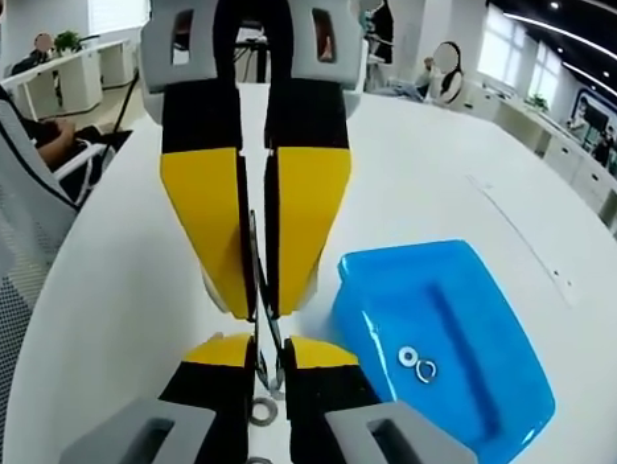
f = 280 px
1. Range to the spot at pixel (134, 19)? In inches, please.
106.9
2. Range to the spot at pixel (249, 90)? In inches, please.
24.0
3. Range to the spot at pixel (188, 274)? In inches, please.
8.1
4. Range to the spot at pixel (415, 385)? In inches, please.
6.5
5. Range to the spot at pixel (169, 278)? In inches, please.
7.9
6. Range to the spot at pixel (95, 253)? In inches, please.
7.7
